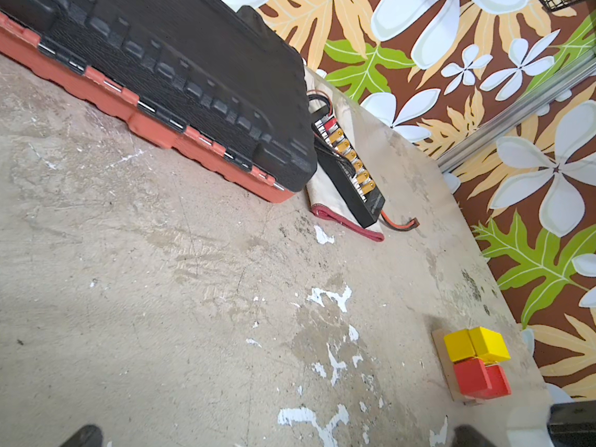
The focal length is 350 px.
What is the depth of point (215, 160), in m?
0.281
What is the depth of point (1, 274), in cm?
16.8
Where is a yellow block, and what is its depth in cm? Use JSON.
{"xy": [486, 340], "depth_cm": 38.0}
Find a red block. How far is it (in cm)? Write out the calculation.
Location: (483, 381)
Opposite edges: (477, 358), (486, 398)
Apparent size = √((486 - 477)² + (398 - 358)²) = 41 px
Physical size ≈ 4.4 cm
Depth = focal length × physical size / apparent size = 350 × 4.4 / 41 = 37.6 cm
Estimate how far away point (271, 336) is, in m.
0.261
